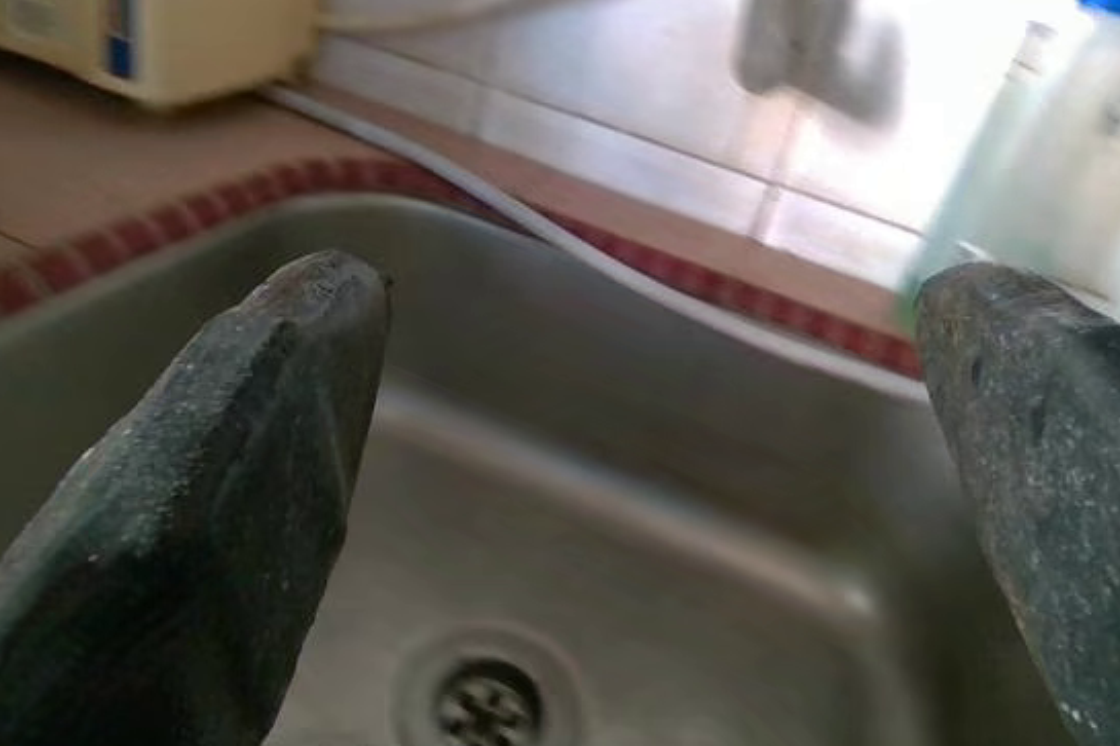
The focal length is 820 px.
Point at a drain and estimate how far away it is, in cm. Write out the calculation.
Pixel: (475, 712)
Edge pixels: (434, 709), (541, 709)
Span in the image = 541 - 434 = 107 px
Physical span: about 4.9 cm
Distance = focal length * physical span / span in the image = 820 * 4.9 / 107 = 37.6 cm
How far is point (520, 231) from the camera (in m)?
0.445
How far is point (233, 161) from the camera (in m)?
0.417
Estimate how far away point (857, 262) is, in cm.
48.5
